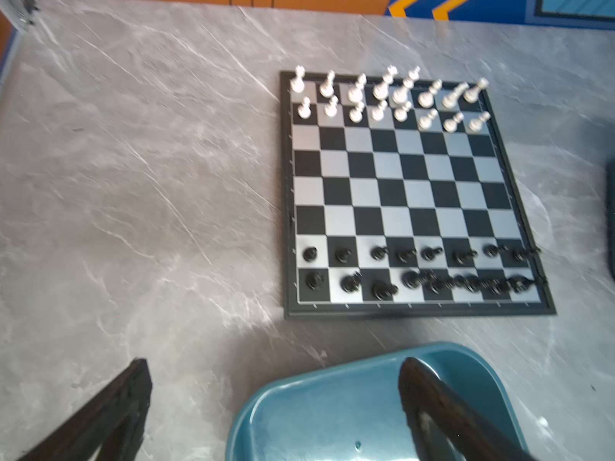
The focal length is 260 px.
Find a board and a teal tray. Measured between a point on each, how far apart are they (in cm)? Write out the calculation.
Board: pixel (397, 186), depth ≈ 33.0 cm
Teal tray: pixel (330, 413), depth ≈ 26.5 cm
Offset across the image ≈ 24.8 cm
Depth offset = 33.0 - 26.5 = 6.5 cm
Distance = sqrt(offset across the image^2 + depth offset^2) = sqrt(24.8^2 + 6.5^2) = 25.6 cm
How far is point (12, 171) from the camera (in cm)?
31.8
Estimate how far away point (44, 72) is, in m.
0.365
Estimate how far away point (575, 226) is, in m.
0.359
